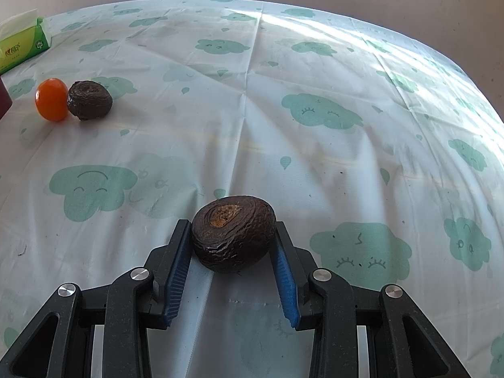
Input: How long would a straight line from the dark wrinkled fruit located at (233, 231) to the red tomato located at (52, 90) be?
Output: It comes to 188 millimeters.
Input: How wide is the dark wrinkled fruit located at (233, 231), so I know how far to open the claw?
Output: Just about 37 millimeters.
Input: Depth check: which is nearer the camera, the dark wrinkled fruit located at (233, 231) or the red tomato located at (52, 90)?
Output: Pretty sure it's the dark wrinkled fruit.
